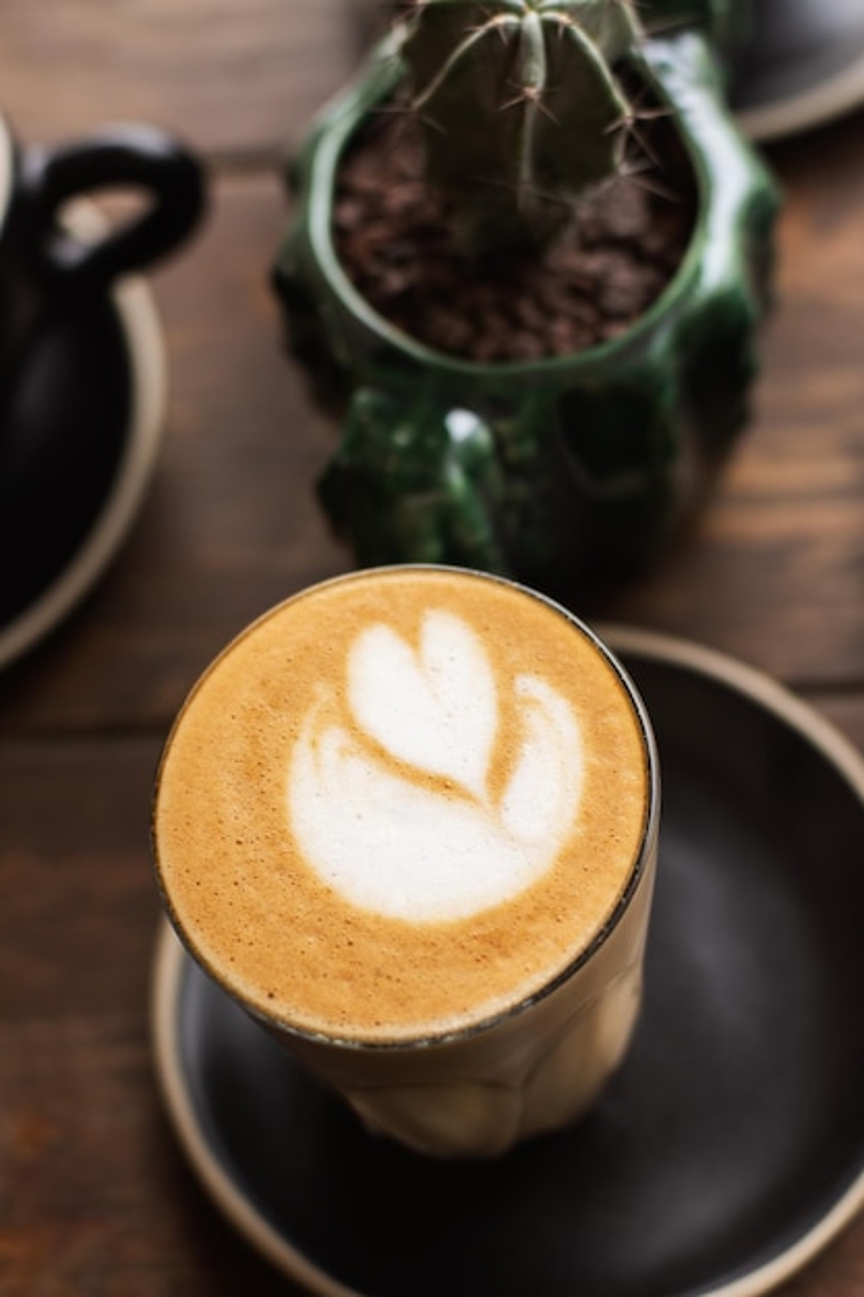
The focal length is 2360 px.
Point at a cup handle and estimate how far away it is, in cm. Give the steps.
Pixel: (94, 175)
Endpoints: (27, 239), (199, 164)
Span in pixels = sqrt((199 - 27)^2 + (239 - 164)^2) = 188 px
Actual span ≈ 4.2 cm
Depth = focal length * actual span / span in pixels = 2360 * 4.2 / 188 = 52.7 cm
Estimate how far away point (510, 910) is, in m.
0.394
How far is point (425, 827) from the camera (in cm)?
40.2
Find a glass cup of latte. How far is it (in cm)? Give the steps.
Pixel: (419, 848)
Endpoints: (336, 579), (514, 1142)
Span in pixels = sqrt((514 - 336)^2 + (1142 - 579)^2) = 590 px
Actual span ≈ 10.1 cm
Depth = focal length * actual span / span in pixels = 2360 * 10.1 / 590 = 40.4 cm
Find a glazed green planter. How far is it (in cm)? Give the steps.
Pixel: (539, 419)
Endpoints: (324, 498), (771, 241)
Span in pixels = sqrt((771 - 324)^2 + (498 - 241)^2) = 516 px
Actual span ≈ 10.3 cm
Depth = focal length * actual span / span in pixels = 2360 * 10.3 / 516 = 47.1 cm
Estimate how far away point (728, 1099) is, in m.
0.481
